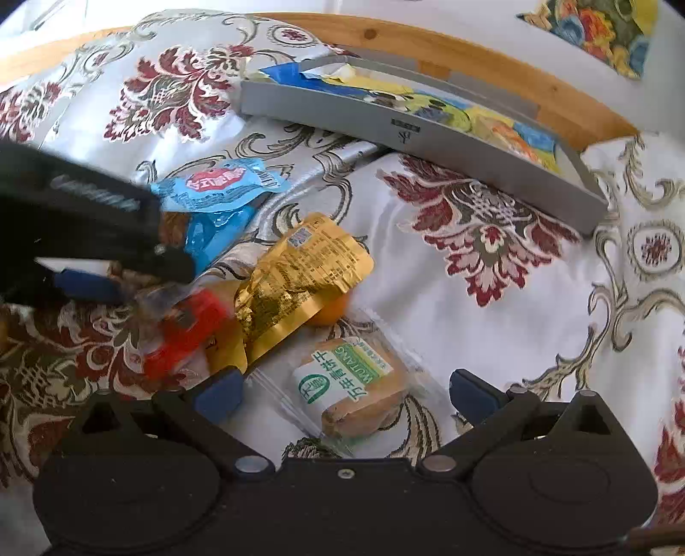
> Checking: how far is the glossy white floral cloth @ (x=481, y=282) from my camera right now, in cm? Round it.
19 cm.
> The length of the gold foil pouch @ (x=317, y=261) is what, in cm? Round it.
10 cm.
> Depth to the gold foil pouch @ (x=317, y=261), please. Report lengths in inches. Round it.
7 in.
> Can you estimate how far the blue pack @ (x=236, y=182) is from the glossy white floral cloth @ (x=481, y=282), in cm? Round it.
17 cm.
